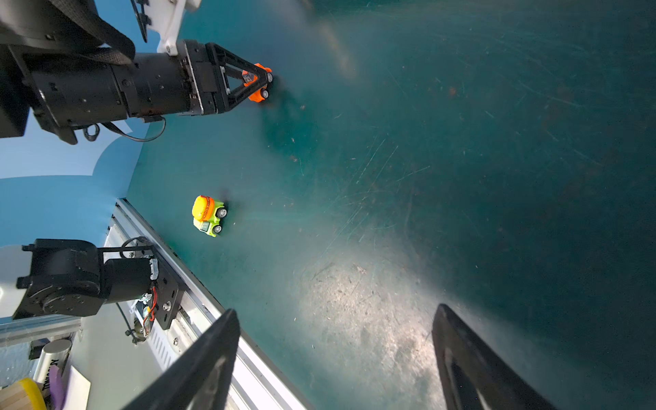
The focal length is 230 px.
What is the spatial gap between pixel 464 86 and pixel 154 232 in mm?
557

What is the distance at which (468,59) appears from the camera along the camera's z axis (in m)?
0.192

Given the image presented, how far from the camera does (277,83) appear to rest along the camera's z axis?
0.327 metres

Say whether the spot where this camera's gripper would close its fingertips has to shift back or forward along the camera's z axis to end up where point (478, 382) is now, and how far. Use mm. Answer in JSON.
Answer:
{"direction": "back", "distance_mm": 24}

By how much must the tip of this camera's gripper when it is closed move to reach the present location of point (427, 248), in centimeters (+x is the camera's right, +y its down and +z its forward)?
(7.8, -0.6, 8.8)

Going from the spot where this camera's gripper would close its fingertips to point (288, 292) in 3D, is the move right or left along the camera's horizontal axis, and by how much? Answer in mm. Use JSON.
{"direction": "left", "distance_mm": 43}

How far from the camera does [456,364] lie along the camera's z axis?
0.082 meters

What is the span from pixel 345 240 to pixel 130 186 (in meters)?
0.623

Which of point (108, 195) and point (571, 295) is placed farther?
point (108, 195)

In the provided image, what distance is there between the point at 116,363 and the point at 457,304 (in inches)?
23.76

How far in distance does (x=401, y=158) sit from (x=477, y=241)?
8.5 cm

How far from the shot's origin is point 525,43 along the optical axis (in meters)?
0.171

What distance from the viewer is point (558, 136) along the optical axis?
0.151 m

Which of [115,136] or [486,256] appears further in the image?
[115,136]

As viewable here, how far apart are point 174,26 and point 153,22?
0.023 metres

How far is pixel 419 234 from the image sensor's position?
187 mm

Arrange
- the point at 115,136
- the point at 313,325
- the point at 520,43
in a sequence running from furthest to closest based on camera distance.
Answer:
1. the point at 115,136
2. the point at 313,325
3. the point at 520,43

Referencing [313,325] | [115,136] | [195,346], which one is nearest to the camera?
[195,346]

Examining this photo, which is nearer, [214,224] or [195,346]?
[195,346]

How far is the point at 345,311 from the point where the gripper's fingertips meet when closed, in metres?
0.128

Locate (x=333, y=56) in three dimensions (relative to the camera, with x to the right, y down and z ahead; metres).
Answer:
(0.005, -0.147, 0.276)

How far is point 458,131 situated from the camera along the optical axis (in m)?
0.185

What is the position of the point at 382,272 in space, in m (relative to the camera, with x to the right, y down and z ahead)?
(0.046, 0.068, 0.197)

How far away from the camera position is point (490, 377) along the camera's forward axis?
0.064m

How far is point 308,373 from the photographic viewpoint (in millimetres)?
217

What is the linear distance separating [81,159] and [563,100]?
0.822 metres

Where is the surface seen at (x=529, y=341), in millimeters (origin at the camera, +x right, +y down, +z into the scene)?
(123, 89, 141)
